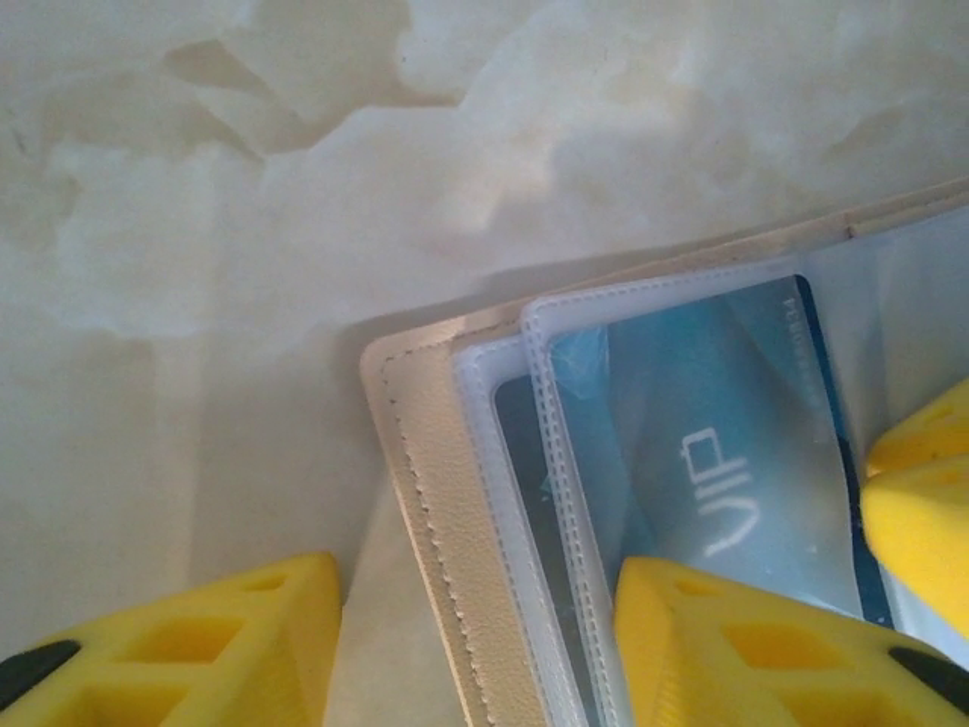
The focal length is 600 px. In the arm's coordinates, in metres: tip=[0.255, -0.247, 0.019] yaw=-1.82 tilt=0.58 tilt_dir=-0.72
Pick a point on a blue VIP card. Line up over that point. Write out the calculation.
Blue VIP card: pixel (707, 439)
Going straight down, the gripper lands at: (472, 578)
Gap right in the image ~ 0.039 m
Gap up in the image ~ 0.022 m
Image right, in the arm's axes = (cos(yaw), sin(yaw)) = (cos(-1.82), sin(-1.82)) = (-0.247, -0.969)
Image up, in the arm's axes = (-sin(yaw), cos(yaw)) = (0.969, -0.247)
Move = gap right * image right + gap up * image up = 0.039 * (-0.247, -0.969) + 0.022 * (0.969, -0.247) = (0.012, -0.043) m
Target = tip + move = (0.255, -0.247) + (0.012, -0.043) = (0.267, -0.290) m
Length of the move = sqrt(0.012**2 + (-0.043)**2) = 0.045 m
Already lined up (within 0.02 m)? 0.045 >= 0.02, so no
